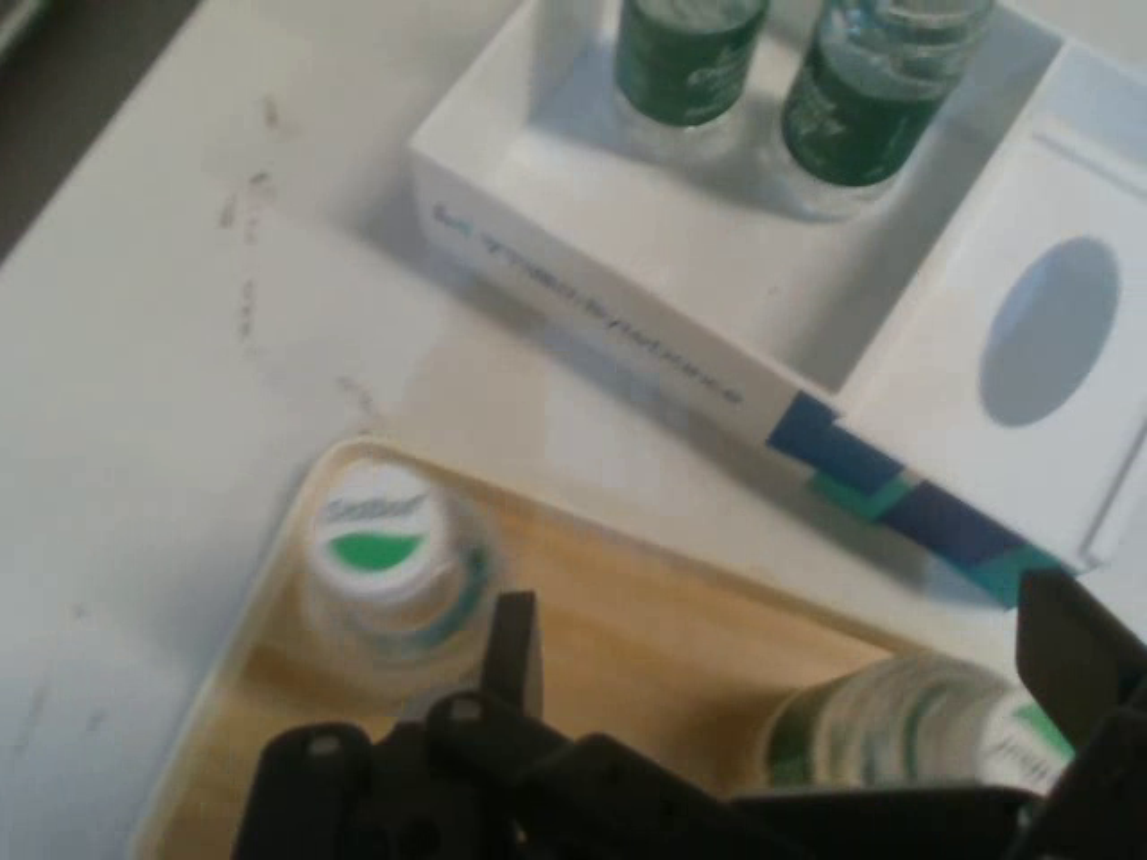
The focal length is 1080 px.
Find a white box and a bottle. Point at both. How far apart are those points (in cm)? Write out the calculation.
White box: at (938, 348), depth: about 41.4 cm
Bottle: at (886, 61), depth: about 40.4 cm
Difference in the image plane: about 10.8 cm
Depth difference = 41.4 - 40.4 = 1.0 cm
Straight-line distance = sqrt(difference in the image plane^2 + depth difference^2) = sqrt(10.8^2 + 1.0^2) = 10.8 cm
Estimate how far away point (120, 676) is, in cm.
43.2
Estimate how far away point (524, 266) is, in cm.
45.6
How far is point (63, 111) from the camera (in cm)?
61.0
